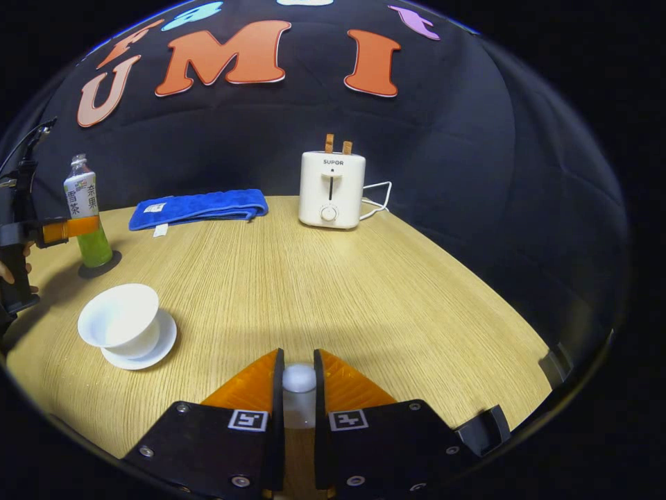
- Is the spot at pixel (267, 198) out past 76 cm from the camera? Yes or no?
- no
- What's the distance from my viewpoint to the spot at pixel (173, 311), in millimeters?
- The camera is 178 mm from the spot at pixel (173, 311).
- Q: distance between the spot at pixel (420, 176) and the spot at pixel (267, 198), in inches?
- Best guess: 18.5 in.
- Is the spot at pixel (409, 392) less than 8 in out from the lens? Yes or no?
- yes
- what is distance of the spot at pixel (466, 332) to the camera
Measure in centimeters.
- It's roughly 20.8 cm from the lens.
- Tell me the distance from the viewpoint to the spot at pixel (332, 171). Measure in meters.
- Around 0.381 m.
